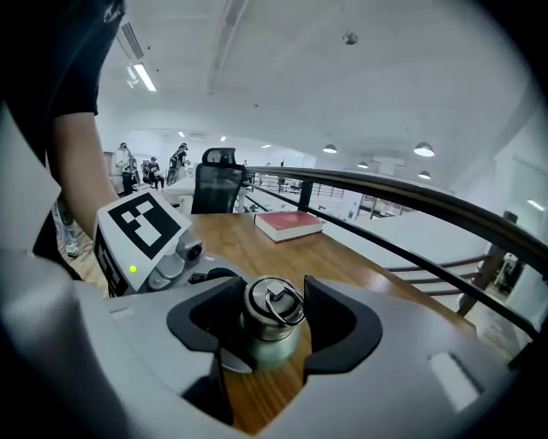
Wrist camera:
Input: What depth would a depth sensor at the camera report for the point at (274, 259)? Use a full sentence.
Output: The distance from the camera to the point at (274, 259) is 338 mm.
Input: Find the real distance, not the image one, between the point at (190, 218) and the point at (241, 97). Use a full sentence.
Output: The direct distance between the point at (190, 218) and the point at (241, 97) works out to 4039 mm.
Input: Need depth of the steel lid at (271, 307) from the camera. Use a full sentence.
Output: Along the camera's viewing axis, the steel lid at (271, 307) is 80 mm out.
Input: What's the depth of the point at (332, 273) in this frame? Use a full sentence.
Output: From the lens, the point at (332, 273) is about 303 mm away.
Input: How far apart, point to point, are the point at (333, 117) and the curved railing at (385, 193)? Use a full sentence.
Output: Taking depth into account, the point at (333, 117) and the curved railing at (385, 193) are 4212 mm apart.
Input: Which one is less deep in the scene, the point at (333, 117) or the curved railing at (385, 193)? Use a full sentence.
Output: Depth-wise, of the point at (333, 117) and the curved railing at (385, 193), the nearer is the curved railing at (385, 193).
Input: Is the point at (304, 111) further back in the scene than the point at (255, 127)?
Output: no
